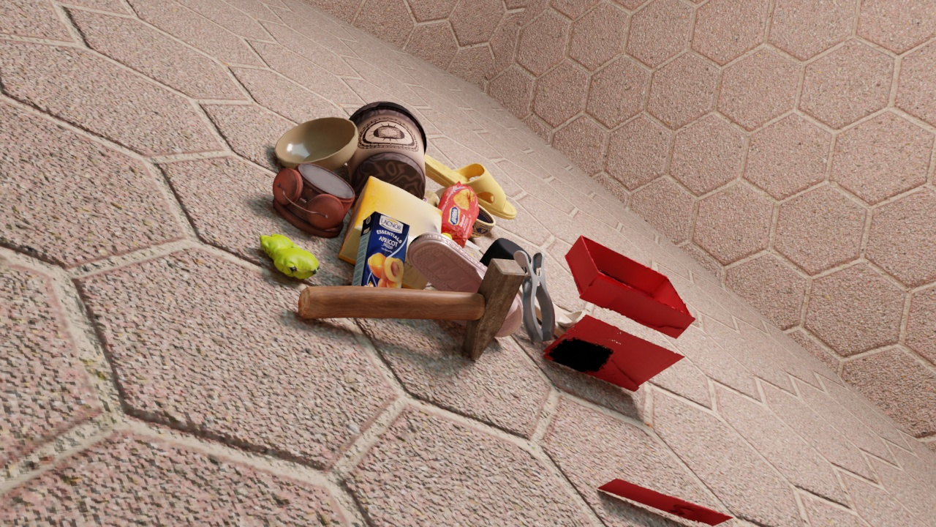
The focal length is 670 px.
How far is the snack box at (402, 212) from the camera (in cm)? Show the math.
Edges: (358, 197), (441, 233)
True span ≈ 14.8 cm
Span in pixels = √((441 − 358)² + (233 − 197)²) = 90 px
Distance = focal length × true span ÷ span in pixels = 670 × 14.8 ÷ 90 = 110.2 cm
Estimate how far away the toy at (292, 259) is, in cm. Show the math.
Edges: (259, 236), (316, 273)
True span ≈ 9.0 cm
Span in pixels = √((316 − 259)² + (273 − 236)²) = 68 px
Distance = focal length × true span ÷ span in pixels = 670 × 9.0 ÷ 68 = 88.7 cm
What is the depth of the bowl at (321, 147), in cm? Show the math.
Edges: (276, 142), (356, 148)
True span ≈ 14.6 cm
Span in pixels = √((356 − 276)² + (148 − 142)²) = 80 px
Distance = focal length × true span ÷ span in pixels = 670 × 14.6 ÷ 80 = 122.3 cm
